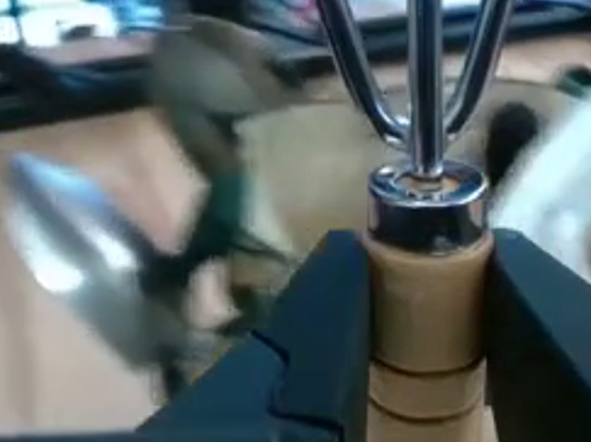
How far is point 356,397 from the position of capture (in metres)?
0.077

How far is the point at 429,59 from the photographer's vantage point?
0.088m

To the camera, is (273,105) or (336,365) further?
(273,105)

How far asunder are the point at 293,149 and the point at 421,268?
0.185 m

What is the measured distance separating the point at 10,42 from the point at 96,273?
410mm

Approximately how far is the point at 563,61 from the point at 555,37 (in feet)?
0.212

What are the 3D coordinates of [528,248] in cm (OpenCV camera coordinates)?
(2.9, 0.3, 9.8)

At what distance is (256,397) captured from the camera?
6.5 cm

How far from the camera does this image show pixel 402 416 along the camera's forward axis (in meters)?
0.102

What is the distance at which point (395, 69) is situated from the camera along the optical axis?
2.213ft

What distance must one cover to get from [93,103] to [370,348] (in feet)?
1.857

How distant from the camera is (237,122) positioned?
0.273 metres

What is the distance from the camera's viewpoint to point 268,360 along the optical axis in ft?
0.234

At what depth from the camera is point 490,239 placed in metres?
0.098

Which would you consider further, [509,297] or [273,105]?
[273,105]

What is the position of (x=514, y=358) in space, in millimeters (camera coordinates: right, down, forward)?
(26, 16, 92)

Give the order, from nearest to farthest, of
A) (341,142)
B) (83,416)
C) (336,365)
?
(336,365) < (341,142) < (83,416)

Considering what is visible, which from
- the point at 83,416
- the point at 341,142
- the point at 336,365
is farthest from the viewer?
the point at 83,416

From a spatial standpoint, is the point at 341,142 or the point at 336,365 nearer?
the point at 336,365

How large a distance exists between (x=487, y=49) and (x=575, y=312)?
0.107 ft

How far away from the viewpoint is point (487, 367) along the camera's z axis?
0.104m

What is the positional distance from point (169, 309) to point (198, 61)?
8.5cm

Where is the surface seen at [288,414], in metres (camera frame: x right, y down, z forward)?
(0.000, 0.015, 0.063)
